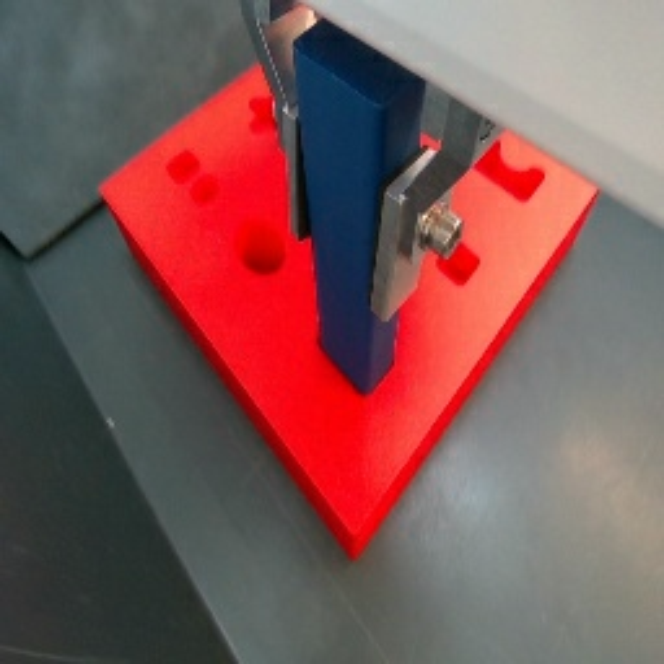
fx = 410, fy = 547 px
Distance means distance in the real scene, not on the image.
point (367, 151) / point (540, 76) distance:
50 millimeters.
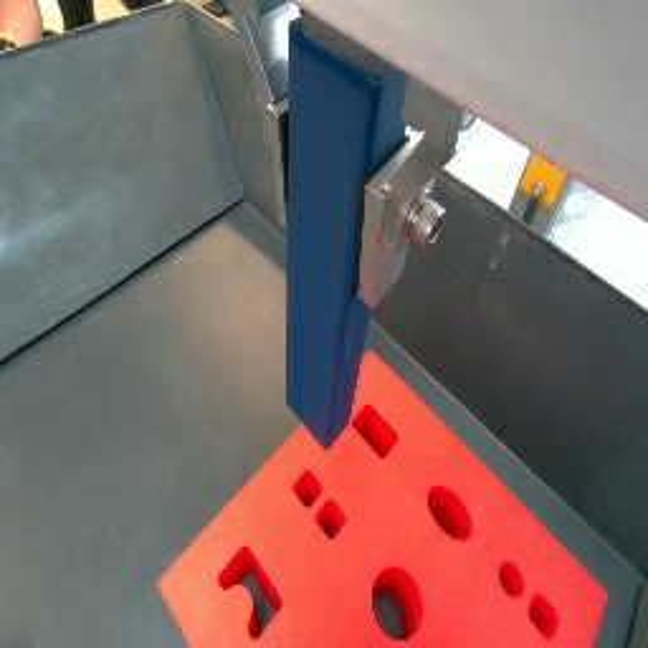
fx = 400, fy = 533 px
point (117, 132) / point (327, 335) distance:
424 millimeters.
